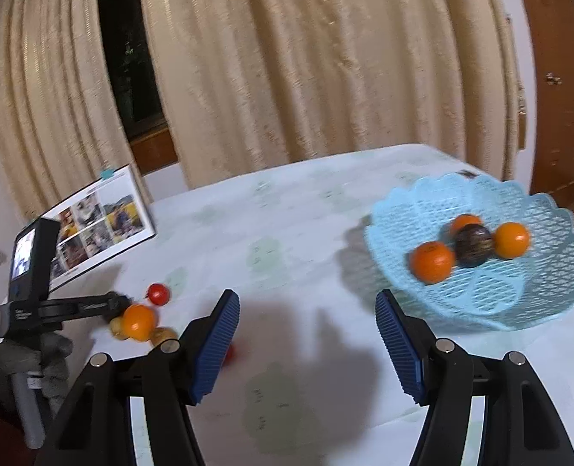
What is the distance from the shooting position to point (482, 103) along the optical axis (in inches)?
24.06

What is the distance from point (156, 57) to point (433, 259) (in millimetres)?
722

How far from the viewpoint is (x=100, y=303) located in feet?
0.653

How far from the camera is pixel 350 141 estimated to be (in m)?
0.695

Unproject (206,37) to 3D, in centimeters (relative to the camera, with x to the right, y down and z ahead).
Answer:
(-21.9, -49.9, 51.5)

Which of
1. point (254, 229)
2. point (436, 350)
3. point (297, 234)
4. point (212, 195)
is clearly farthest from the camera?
point (212, 195)

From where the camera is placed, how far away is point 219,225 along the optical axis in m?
0.405

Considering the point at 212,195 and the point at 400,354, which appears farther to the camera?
the point at 212,195

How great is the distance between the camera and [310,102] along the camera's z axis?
0.692 m

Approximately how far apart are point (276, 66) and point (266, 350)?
25.78 inches

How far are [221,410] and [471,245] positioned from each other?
0.242 m

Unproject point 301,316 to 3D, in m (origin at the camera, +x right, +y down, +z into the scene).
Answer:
(0.012, 0.072, 0.218)

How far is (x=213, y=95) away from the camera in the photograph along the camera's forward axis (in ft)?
2.027

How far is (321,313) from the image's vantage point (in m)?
0.215

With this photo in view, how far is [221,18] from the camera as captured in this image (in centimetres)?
45.1

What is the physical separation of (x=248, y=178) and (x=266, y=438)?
44.4cm

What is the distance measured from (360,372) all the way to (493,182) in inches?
9.84

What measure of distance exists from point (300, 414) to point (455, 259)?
0.615 feet

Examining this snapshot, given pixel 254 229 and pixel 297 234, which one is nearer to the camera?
pixel 297 234

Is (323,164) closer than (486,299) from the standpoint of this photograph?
No

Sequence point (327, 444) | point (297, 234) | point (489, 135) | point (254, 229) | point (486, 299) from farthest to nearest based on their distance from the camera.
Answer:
point (489, 135)
point (254, 229)
point (297, 234)
point (486, 299)
point (327, 444)

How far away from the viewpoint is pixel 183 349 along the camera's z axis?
0.075 meters

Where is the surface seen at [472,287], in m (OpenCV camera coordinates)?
(0.159, 0.048, 0.182)
